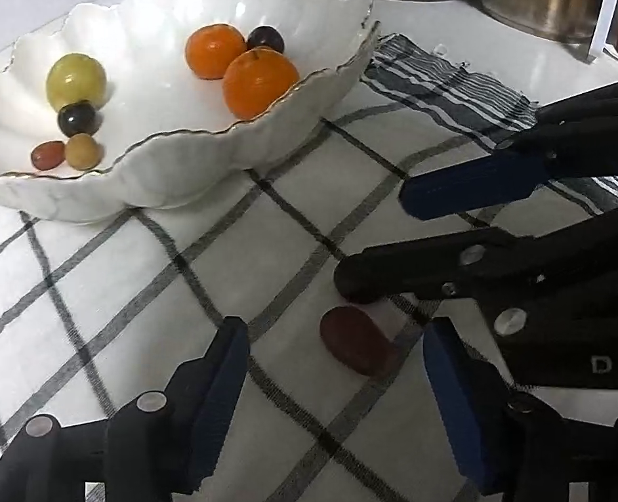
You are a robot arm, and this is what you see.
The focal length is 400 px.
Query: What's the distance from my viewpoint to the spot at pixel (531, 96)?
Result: The camera is separated from the spot at pixel (531, 96) by 10.2 inches.
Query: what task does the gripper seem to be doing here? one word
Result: Picking
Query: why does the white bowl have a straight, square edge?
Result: It doesn't, the edge is wavy.
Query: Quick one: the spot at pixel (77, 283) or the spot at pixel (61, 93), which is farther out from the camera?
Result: Between the spot at pixel (61, 93) and the spot at pixel (77, 283), the one lying at greater depth is the spot at pixel (61, 93).
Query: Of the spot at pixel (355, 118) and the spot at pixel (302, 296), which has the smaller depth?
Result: The nearer to the camera, of the spot at pixel (355, 118) and the spot at pixel (302, 296), is the spot at pixel (302, 296).
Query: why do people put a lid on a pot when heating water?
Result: A lid keeps heat in, so the water boils faster.
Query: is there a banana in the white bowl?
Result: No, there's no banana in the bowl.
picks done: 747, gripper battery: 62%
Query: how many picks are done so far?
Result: 747 picks
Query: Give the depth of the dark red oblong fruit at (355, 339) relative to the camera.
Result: In camera coordinates, the dark red oblong fruit at (355, 339) has a depth of 5.6 inches.
